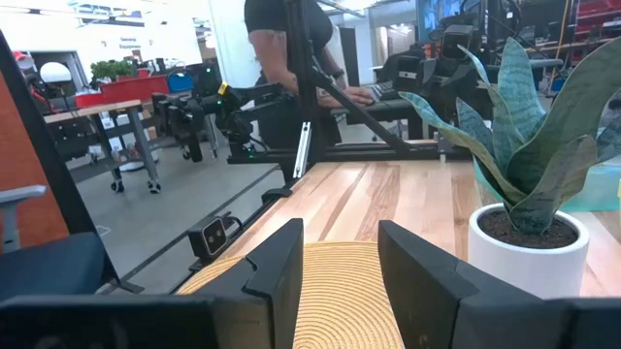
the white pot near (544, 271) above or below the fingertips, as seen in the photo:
below
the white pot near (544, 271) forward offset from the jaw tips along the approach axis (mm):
121
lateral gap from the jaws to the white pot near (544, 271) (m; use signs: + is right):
0.184
